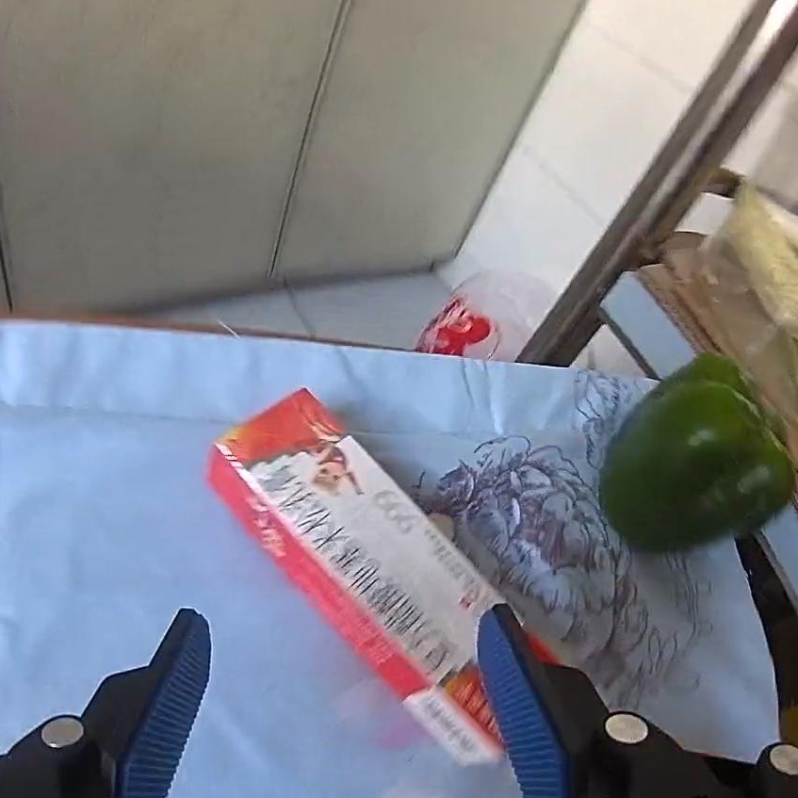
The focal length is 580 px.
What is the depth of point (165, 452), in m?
0.203
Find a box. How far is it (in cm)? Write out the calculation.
Location: (353, 560)
Endpoints: (328, 623), (436, 525)
Apparent size = √((436 - 328)² + (623 - 525)²) = 146 px
True size ≈ 4.8 cm
Distance from the camera = focal length · true size / apparent size = 580 · 4.8 / 146 = 19.1 cm
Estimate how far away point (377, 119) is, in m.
0.688
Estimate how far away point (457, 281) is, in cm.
105.6
